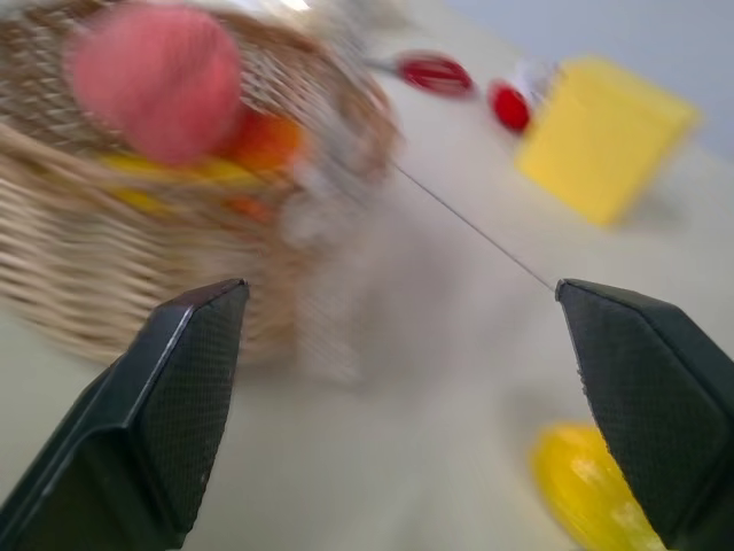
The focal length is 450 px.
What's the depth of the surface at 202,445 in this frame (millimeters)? 73 mm
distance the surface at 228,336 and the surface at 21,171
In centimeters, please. 9.9 cm
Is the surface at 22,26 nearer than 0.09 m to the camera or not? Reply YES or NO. NO
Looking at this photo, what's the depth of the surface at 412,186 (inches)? 14.3 in
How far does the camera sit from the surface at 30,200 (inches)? 5.6 in
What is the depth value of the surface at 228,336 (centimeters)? 8.8 cm
